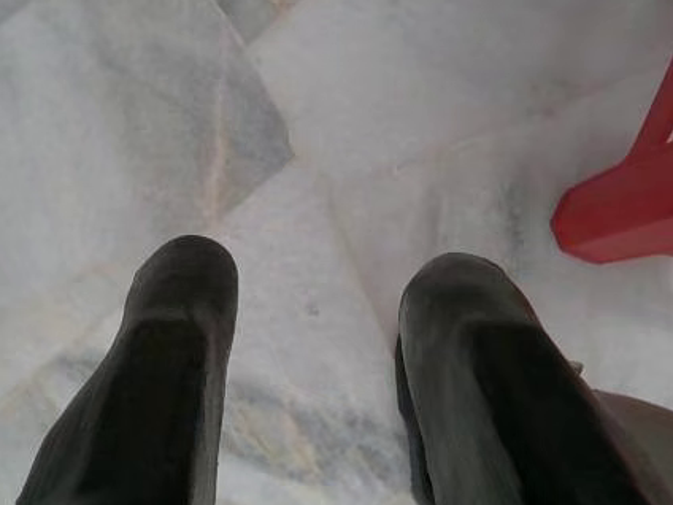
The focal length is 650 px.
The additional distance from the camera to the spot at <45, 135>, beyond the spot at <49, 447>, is 0.61 metres.
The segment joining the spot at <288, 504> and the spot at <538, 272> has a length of 0.34 metres.
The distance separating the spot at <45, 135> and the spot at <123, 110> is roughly 0.09 metres.
